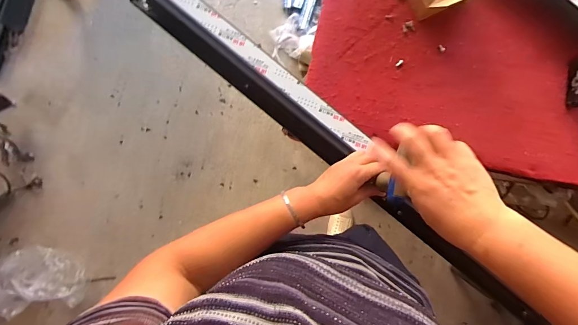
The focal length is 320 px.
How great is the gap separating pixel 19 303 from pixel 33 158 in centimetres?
60.4

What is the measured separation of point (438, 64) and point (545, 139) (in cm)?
26.1

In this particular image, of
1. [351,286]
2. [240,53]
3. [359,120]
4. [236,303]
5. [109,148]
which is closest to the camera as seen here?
[236,303]

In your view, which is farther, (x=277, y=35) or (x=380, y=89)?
(x=277, y=35)

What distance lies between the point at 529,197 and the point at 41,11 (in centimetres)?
207.3

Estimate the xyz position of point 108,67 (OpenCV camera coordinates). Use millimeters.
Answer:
(-749, -396, 1375)

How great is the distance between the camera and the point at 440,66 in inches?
24.47

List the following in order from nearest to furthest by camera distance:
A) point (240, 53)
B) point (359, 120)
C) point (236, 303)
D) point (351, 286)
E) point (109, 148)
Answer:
point (236, 303)
point (351, 286)
point (240, 53)
point (359, 120)
point (109, 148)

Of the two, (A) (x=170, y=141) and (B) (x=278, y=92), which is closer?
(B) (x=278, y=92)

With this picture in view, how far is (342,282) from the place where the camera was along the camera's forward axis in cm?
29.0

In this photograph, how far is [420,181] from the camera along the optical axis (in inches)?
13.97

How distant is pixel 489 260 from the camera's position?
11.80 inches

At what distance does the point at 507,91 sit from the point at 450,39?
15.6 centimetres

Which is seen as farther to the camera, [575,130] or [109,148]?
[109,148]

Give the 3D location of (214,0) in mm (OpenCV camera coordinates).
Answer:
(-322, -702, 1418)

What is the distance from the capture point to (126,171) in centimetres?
138.5

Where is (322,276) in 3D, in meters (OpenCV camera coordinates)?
(0.030, 0.102, 0.291)

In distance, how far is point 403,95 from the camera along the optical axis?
2.012ft

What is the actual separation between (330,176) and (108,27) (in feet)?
4.358

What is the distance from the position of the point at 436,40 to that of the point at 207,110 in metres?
1.010

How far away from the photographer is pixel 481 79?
629mm

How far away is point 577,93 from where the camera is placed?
615 millimetres

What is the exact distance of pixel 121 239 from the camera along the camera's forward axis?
137.7 cm
